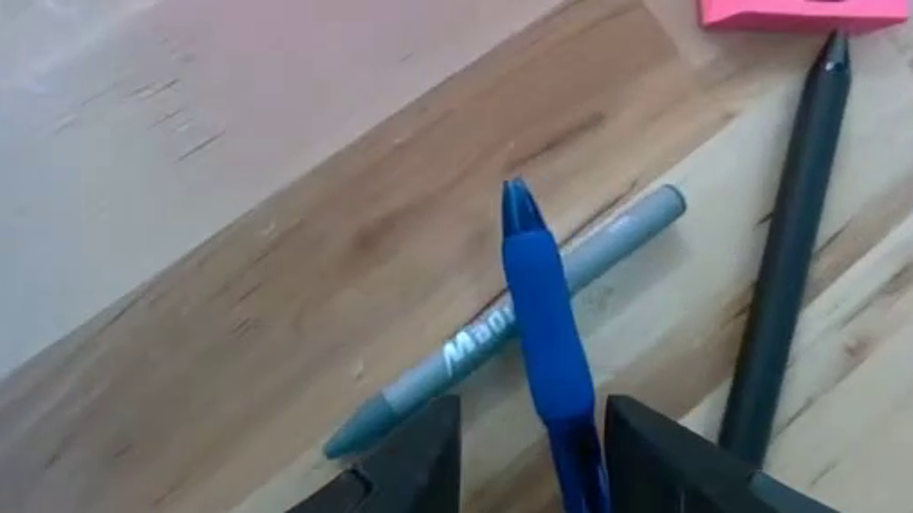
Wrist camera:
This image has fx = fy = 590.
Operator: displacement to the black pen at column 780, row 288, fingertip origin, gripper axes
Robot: right 0.053 metres, up 0.019 metres, forward 0.026 metres
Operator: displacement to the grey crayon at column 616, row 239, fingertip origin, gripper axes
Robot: right 0.017 metres, up 0.029 metres, forward 0.027 metres
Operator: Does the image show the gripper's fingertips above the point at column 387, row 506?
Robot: yes
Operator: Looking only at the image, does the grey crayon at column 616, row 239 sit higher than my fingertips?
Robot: yes
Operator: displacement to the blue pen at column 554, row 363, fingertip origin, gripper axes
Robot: right 0.002 metres, up 0.011 metres, forward 0.004 metres
